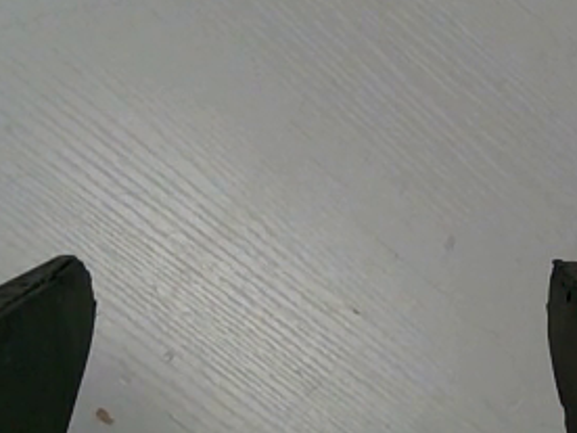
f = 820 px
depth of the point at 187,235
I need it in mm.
The camera is 308 millimetres from the point at 187,235.
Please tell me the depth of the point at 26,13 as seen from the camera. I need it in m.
Close to 0.303 metres.
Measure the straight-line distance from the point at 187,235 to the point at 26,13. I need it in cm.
~10.0 centimetres
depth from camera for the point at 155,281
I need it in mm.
About 302 millimetres from the camera.
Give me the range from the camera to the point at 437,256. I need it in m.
0.339 metres, roughly.
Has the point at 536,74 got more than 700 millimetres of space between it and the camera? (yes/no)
no
